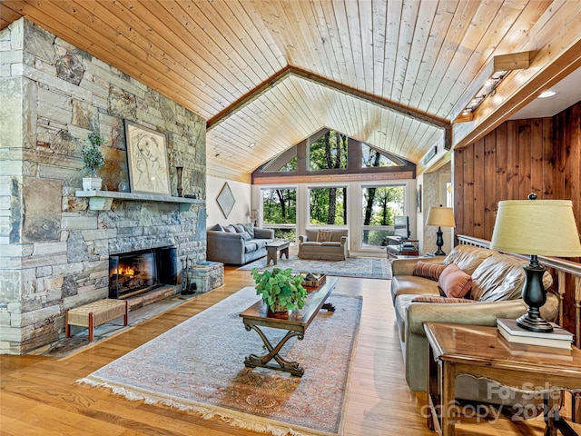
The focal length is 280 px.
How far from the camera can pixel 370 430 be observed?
64.4 inches

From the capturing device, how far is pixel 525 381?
1258 millimetres

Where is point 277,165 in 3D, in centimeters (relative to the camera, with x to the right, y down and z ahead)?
(-43, -171, 928)

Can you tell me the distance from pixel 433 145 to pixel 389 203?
3.10m

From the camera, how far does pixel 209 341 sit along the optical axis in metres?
2.73

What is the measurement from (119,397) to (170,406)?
1.29 ft

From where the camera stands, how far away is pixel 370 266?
6520 mm

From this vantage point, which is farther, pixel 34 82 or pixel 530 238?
pixel 34 82

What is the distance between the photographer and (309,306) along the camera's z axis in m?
2.47

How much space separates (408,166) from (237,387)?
7.48 meters

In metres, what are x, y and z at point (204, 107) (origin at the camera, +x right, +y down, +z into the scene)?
(-1.52, -1.96, 5.02)

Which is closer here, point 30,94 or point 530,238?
point 530,238

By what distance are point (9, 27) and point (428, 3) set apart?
3589 mm

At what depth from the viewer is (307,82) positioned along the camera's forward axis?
523cm

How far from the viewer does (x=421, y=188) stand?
7023 millimetres

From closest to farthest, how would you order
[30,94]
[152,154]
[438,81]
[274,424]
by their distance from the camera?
[274,424] → [30,94] → [438,81] → [152,154]

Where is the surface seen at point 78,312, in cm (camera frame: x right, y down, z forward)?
(-207, 92, 276)

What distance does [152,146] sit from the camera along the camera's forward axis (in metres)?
3.91

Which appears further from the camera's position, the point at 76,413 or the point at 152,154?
the point at 152,154

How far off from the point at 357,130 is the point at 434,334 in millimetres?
6189

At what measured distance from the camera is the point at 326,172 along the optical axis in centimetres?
875

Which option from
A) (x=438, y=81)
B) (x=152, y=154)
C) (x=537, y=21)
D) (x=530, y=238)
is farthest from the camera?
(x=152, y=154)

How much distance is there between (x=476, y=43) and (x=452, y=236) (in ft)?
8.63
